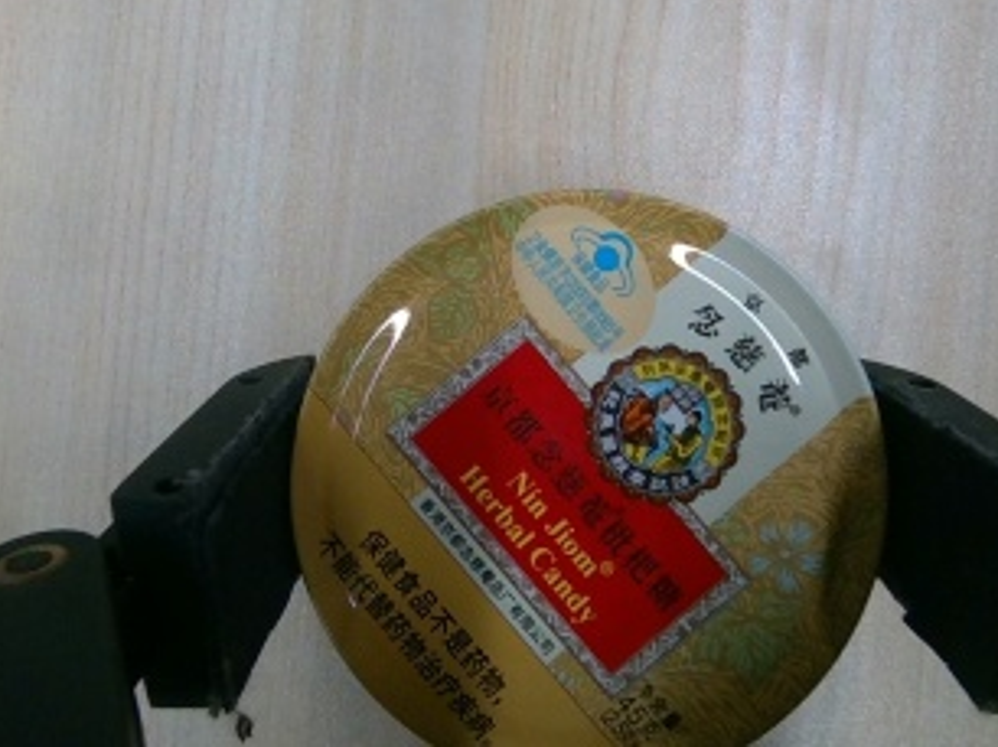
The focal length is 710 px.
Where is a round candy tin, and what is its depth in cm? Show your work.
Pixel: (591, 477)
Opposite edges: (295, 468), (882, 468)
Apparent size = 882 - 295 = 587 px
Physical size ≈ 6.2 cm
Depth = focal length * physical size / apparent size = 710 * 6.2 / 587 = 7.5 cm
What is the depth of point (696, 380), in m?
0.07
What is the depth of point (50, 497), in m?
0.11
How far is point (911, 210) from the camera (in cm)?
10.9
